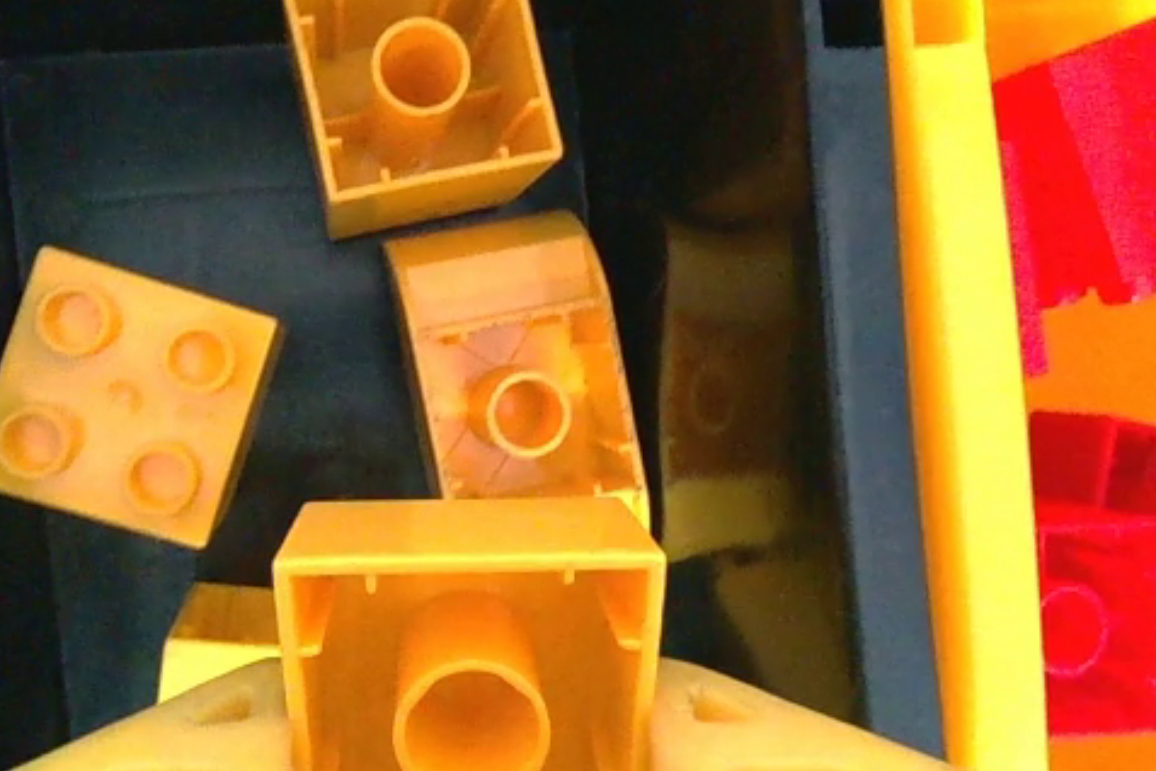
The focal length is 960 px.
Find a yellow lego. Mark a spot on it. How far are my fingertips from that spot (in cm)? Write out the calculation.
Where the fingertips would meet: pixel (471, 717), depth ≈ 9.3 cm
Yellow lego: pixel (119, 415), depth ≈ 12.1 cm
Ahead = object depth - fingertip depth = 12.1 - 9.3 = 2.8 cm
Right of the fingertips ≈ -4.5 cm
Down from the fingertips ≈ -2.8 cm
Straight-line distance = sqrt(ahead^2 + right^2 + down^2) = sqrt(2.8^2 + (-4.5)^2 + (-2.8)^2) = 6.0 cm
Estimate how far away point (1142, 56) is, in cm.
15.2
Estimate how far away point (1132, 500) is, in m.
0.16
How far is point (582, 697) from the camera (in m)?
0.08
